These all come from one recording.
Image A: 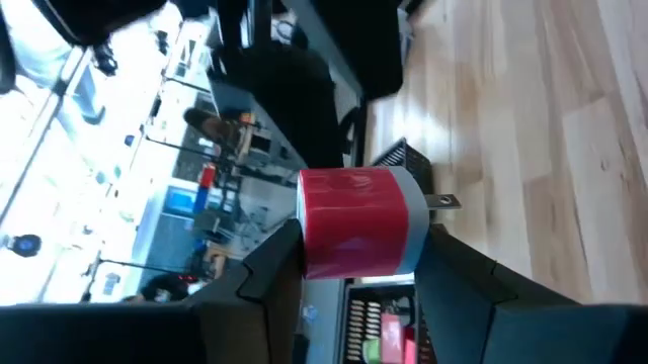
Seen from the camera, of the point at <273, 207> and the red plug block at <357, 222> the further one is the point at <273, 207>.
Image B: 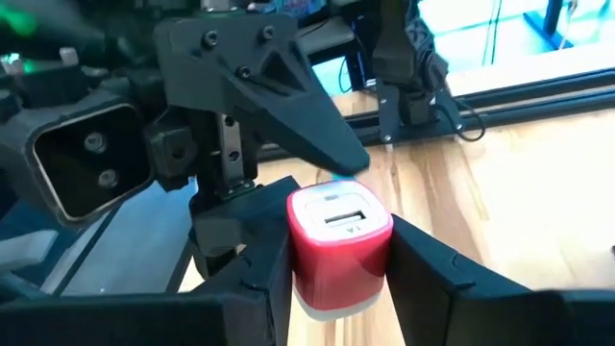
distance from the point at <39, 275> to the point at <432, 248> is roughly 240cm
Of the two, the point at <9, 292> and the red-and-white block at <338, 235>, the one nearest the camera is the red-and-white block at <338, 235>.
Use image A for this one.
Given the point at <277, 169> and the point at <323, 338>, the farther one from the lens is the point at <277, 169>.
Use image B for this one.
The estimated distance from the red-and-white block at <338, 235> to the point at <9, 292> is 119cm.
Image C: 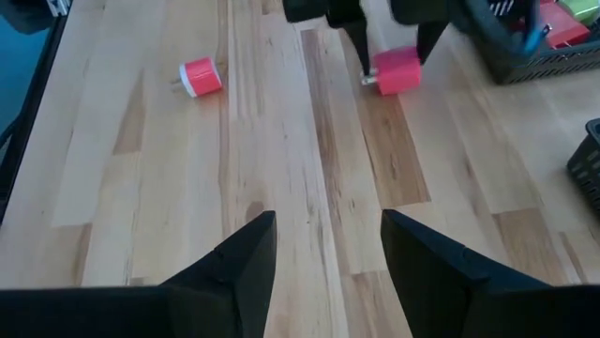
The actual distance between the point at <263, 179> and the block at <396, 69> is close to 16cm.
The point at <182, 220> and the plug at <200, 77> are 15cm apart.
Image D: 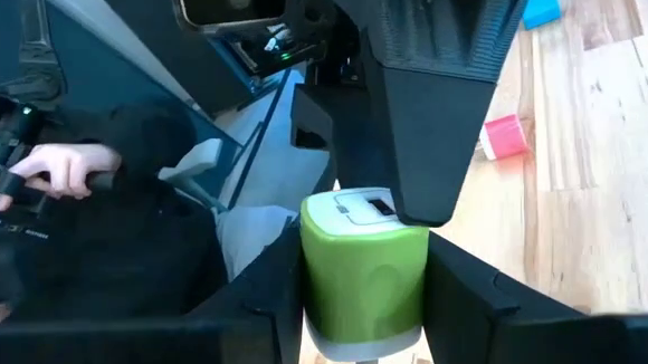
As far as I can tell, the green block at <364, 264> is 8cm from the camera.
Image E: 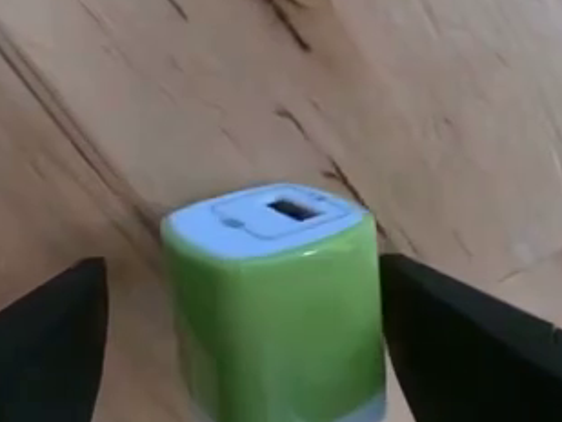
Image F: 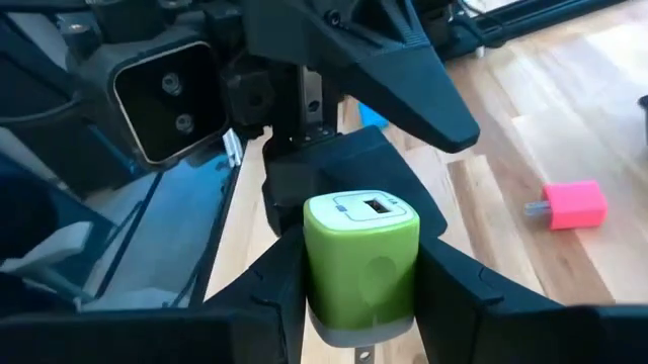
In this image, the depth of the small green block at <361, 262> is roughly 8cm.
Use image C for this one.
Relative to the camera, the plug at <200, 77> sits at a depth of 31cm.
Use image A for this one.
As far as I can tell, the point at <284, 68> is 16cm from the camera.
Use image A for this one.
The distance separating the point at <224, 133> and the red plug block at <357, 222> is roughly 369cm.
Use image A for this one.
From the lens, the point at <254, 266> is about 7cm away.
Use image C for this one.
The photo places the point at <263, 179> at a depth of 29cm.
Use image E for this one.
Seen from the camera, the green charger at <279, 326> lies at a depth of 9cm.
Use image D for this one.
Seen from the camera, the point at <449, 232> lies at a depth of 33cm.
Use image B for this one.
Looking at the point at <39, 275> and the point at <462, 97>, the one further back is the point at <39, 275>.
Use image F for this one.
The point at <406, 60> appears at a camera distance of 10cm.
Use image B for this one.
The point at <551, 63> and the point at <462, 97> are 18cm apart.
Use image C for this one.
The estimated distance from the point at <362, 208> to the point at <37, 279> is 29cm.
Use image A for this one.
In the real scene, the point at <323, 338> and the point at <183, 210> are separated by 212cm, point to point.
